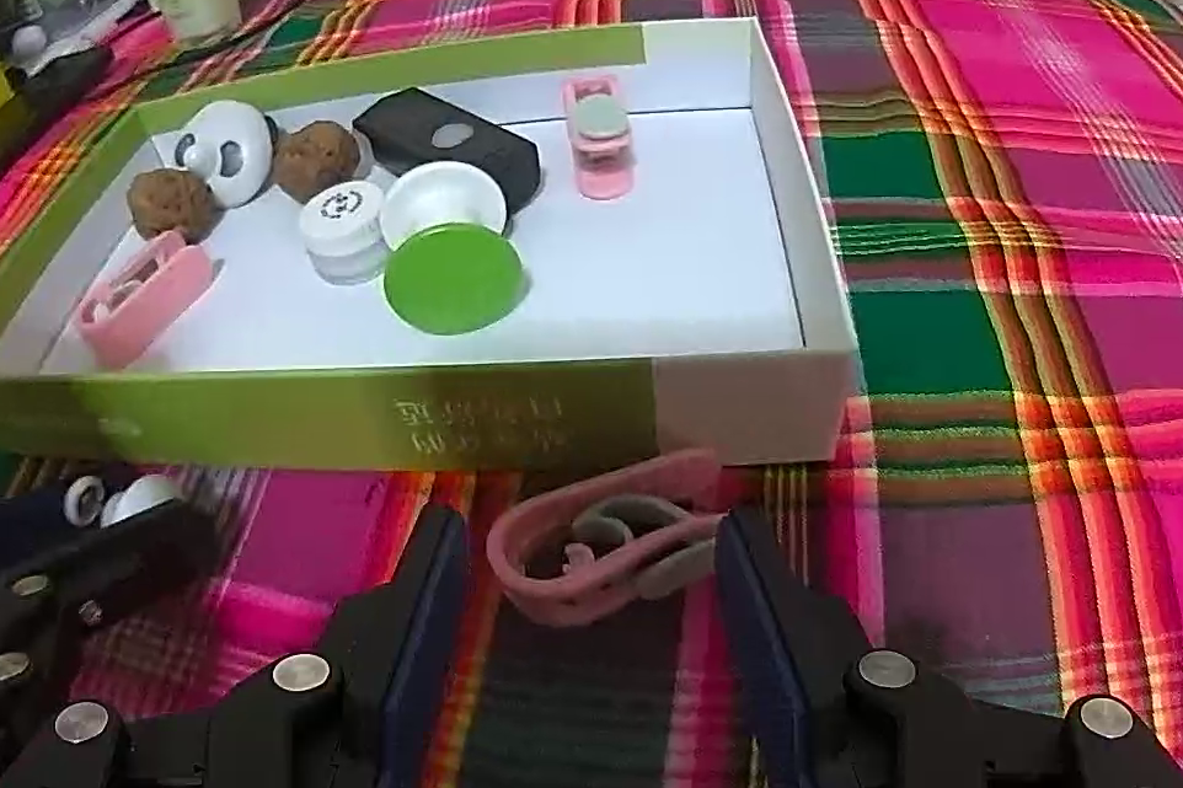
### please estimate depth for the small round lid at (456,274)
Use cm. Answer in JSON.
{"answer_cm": 18.0}

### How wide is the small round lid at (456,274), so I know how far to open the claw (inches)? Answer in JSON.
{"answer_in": 1.3}

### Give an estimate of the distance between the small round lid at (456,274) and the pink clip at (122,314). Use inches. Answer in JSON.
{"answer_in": 4.2}

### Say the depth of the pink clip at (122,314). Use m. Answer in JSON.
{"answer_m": 0.193}

